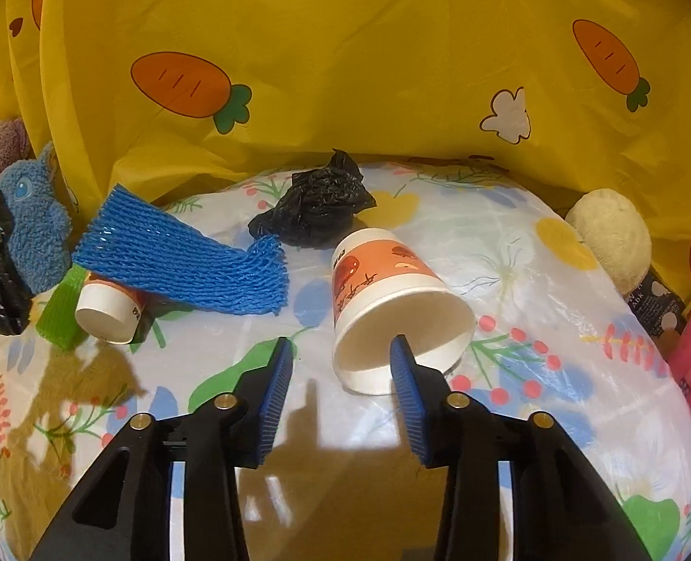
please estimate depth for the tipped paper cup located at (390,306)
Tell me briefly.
Estimated at 12.1 centimetres.
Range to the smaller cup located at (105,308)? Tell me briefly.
Looks like 15.6 centimetres.
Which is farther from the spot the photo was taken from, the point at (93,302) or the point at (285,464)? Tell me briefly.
the point at (93,302)
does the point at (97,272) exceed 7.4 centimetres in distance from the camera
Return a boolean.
True
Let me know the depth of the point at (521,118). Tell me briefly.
21.8 centimetres from the camera.
